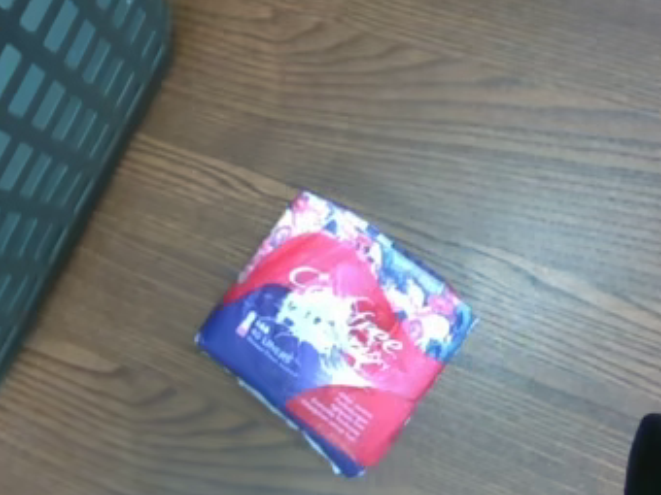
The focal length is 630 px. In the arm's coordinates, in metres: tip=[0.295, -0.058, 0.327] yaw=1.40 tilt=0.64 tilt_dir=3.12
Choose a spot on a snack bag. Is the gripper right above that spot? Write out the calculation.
Snack bag: at (335, 330)
Spot straight below the gripper: (339, 366)
Gap right in the picture ≈ -0.003 m
Gap up in the picture ≈ 0.021 m
Picture right, in the arm's axes = (cos(yaw), sin(yaw)) = (cos(1.40), sin(1.40)) = (0.170, 0.985)
Picture up, in the arm's axes = (-sin(yaw), cos(yaw)) = (-0.985, 0.170)
Move = gap right × picture right + gap up × picture up = -0.003 × (0.170, 0.985) + 0.021 × (-0.985, 0.170) = (-0.021, 0.001) m
New position = tip + move = (0.295, -0.058) + (-0.021, 0.001) = (0.274, -0.057) m
Distance to move = √((-0.021)² + 0.001²) = 0.021 m
Lined up (within 0.02 m)? 0.021 ≥ 0.02, so no
